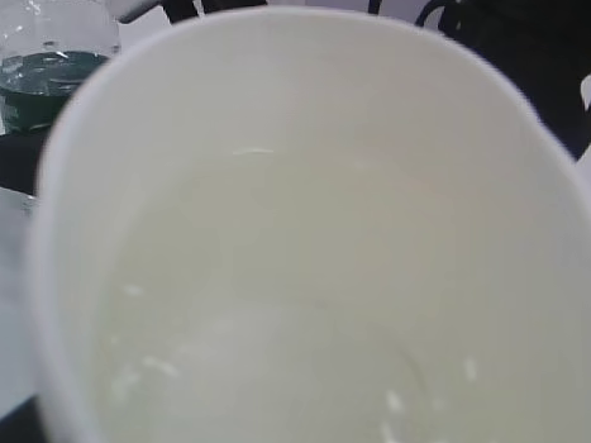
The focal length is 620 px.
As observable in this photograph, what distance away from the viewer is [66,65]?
0.275 metres

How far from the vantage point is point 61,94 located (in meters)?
0.278

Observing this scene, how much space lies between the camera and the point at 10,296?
11.47 inches

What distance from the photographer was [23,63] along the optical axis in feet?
0.895
